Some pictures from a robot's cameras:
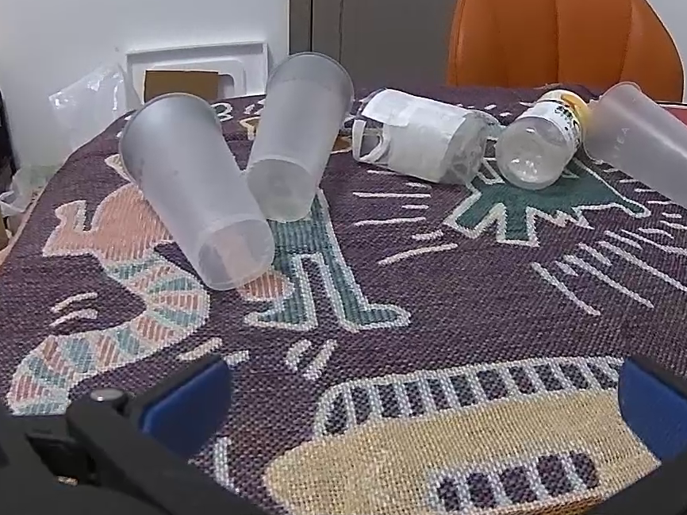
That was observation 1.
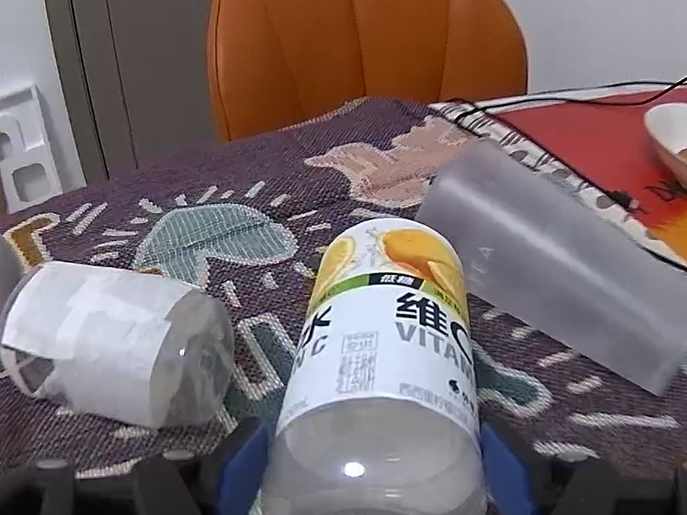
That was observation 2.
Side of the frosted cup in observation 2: right.
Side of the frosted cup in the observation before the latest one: left.
